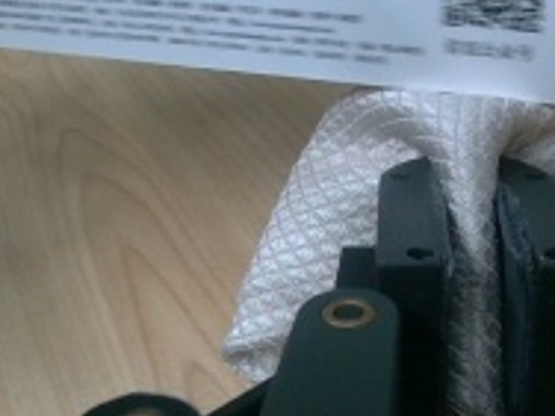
**Tell me how far it is between the white patterned cloth at (323, 234) and the spot at pixel (281, 296). Roughly is fine.**
around 12 mm

**Tell me how far it is between the spot at pixel (506, 317) and the spot at pixel (36, 131). Roughly is fine.**
around 221 mm

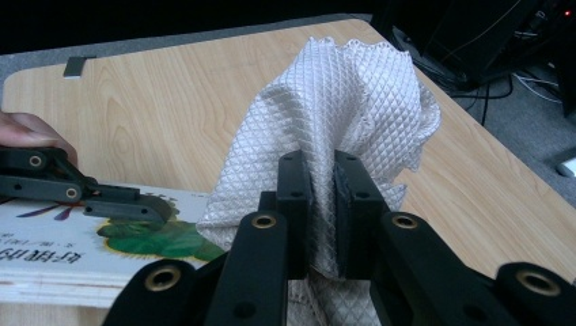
**Tell me how far it is between the spot at pixel (328, 262) and the book at (82, 261). Roughly is fine.**
around 98 mm

**Tell me how far it is between the spot at pixel (88, 114) and the spot at pixel (61, 88). Roughly is fine.**
around 67 mm

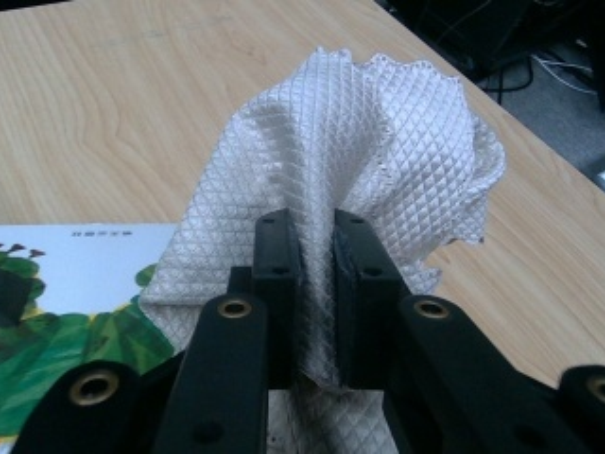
**Tell me how far it is between the spot at pixel (303, 192) and the cloth at (360, 142). Roughly is fine.**
around 24 mm

**Tell me how far it is between the spot at pixel (114, 269) and the spot at pixel (214, 250). Roughly is fine.**
around 77 mm

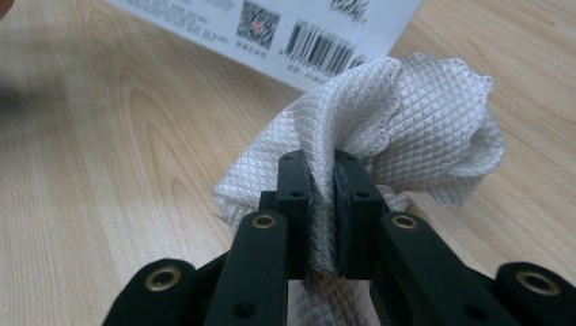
**Tell me how far it is between the cloth at (415, 116) and the spot at pixel (348, 207). Roughly is fine.**
around 45 mm

**Tell me how far it is between the spot at pixel (356, 254) and the spot at pixel (247, 91). Roughly is fine.**
around 156 mm

